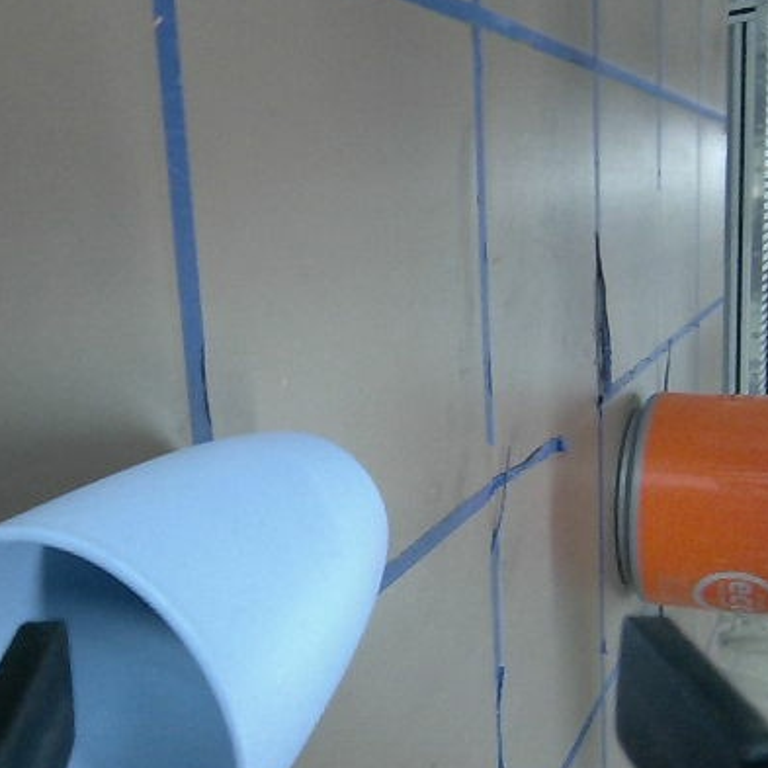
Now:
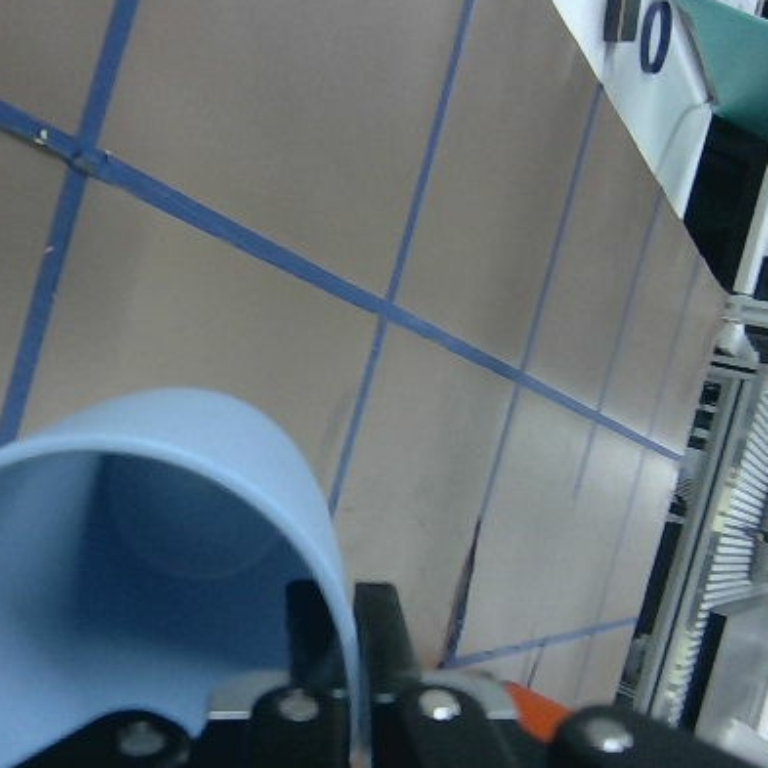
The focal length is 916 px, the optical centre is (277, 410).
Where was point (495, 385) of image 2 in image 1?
[578, 83]
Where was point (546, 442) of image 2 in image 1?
[628, 132]
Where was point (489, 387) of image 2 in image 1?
[574, 86]
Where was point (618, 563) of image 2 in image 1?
[702, 246]
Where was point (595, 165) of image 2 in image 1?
out of view
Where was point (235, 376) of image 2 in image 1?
[369, 134]
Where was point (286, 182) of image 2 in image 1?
out of view
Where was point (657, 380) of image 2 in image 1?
[695, 36]
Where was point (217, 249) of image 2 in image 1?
out of view
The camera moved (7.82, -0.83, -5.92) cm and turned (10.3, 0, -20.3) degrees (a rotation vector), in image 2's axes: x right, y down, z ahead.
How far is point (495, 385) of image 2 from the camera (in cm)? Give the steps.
Same point in image 1: (578, 83)
Lens distortion: small
With the camera's turn undone = (578, 83) rotated by (-10.3, 0, 20.3) degrees = (631, 374)
Shift in x = 631 - 495 = 136 px
Pixels from centre = 631 - 277 = 354 px
Depth = (focal length * move right - pixels from centre * move ahead) / shift = (916 * 7.82 - 354 * (-5.92)) / 136 = (7163.12 - (-2095.68)) / 136 = 9258.8 / 136 = 68.1 cm
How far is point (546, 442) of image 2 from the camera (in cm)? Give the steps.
Same point in image 1: (628, 132)
Lens distortion: small
With the camera's turn undone = (628, 132) rotated by (-10.3, 0, 20.3) degrees = (664, 435)
Shift in x = 664 - 546 = 118 px
Pixels from centre = 664 - 277 = 387 px
Depth = (focal length * move right - pixels from centre * move ahead) / shift = (916 * 7.82 - 387 * (-5.92)) / 118 = (7163.12 - (-2291.04)) / 118 = 9454.16 / 118 = 80.1 cm
